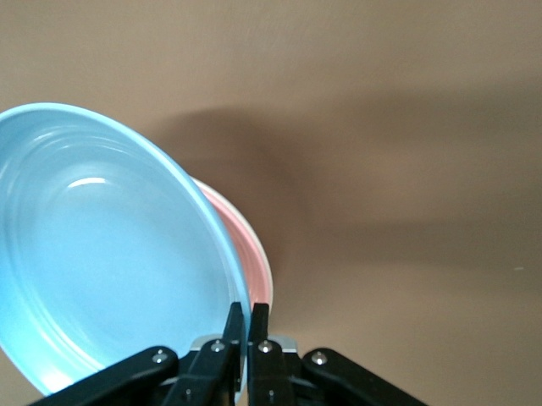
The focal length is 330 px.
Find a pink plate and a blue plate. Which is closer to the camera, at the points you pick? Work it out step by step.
Pink plate: at (251, 254), depth ≈ 24.6 cm
Blue plate: at (102, 254), depth ≈ 17.7 cm
Comparison: 17.7 < 24.6
Closer: blue plate
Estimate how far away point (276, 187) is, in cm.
24.6
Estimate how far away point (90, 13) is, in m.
0.228
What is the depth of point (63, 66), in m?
0.250
